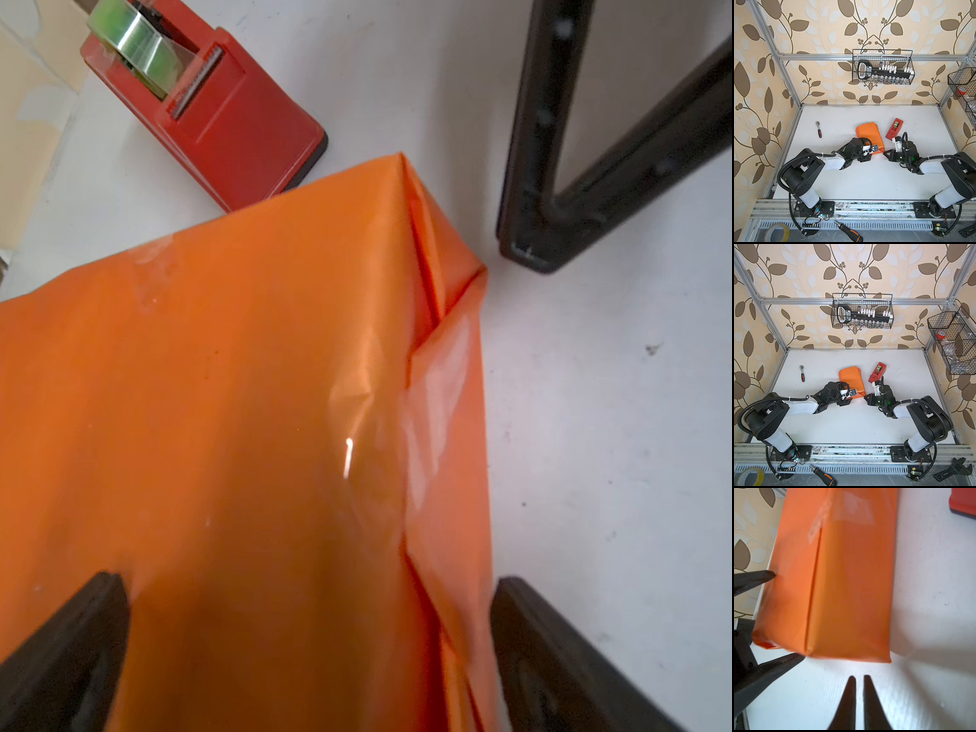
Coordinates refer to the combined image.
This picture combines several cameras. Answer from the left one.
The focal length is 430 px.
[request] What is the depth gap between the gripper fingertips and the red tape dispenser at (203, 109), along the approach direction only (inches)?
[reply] about 5.6 inches
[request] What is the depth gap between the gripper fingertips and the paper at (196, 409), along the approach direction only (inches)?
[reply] about 1.0 inches
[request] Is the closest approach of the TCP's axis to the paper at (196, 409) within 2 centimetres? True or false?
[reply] false
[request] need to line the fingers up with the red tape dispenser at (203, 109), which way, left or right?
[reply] left
